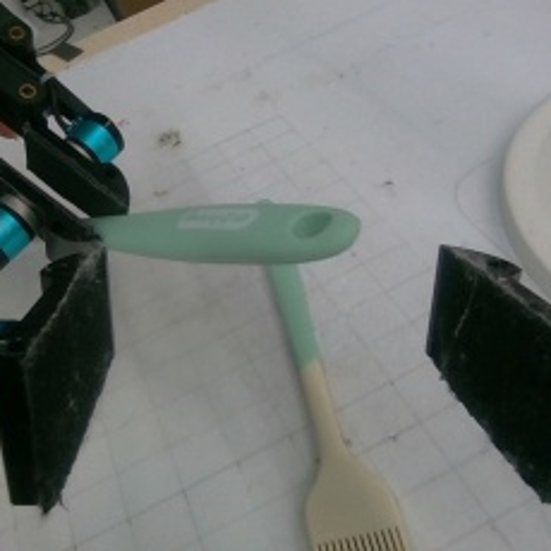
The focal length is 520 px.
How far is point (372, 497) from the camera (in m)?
0.181
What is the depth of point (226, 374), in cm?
23.5
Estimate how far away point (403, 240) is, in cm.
25.6
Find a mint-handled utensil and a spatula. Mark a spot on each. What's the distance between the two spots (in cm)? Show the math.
Mint-handled utensil: pixel (262, 233), depth ≈ 10.8 cm
Spatula: pixel (353, 511), depth ≈ 18.0 cm
Offset across the image ≈ 10.0 cm
Depth offset = 18.0 - 10.8 = 7.2 cm
Straight-line distance = √(offset across the image² + depth offset²) = √(10.0² + 7.2²) = 12.3 cm
